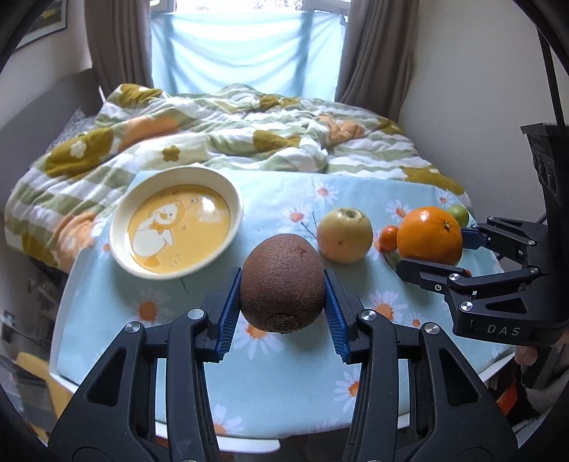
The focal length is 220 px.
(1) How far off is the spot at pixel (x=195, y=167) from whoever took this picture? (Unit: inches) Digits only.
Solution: 12.9
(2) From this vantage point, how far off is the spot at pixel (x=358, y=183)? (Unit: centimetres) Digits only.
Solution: 39.3
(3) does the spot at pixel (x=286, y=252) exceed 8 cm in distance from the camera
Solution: yes
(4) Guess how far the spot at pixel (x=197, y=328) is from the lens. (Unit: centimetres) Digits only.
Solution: 7.1
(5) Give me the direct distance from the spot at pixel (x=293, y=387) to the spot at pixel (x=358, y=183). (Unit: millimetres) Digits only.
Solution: 348
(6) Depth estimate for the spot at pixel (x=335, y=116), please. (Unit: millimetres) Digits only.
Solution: 1046
